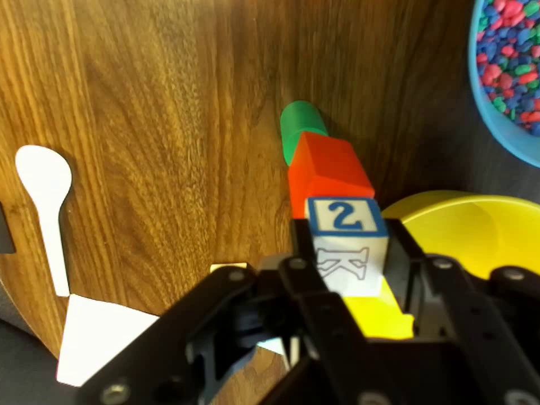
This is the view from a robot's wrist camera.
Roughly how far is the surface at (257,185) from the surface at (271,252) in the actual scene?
I'd say 6.5 centimeters.
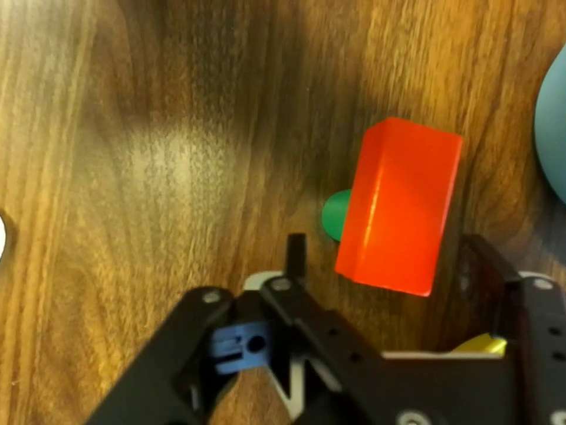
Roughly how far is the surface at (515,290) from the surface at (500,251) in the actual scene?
I'd say 14.4 centimeters.
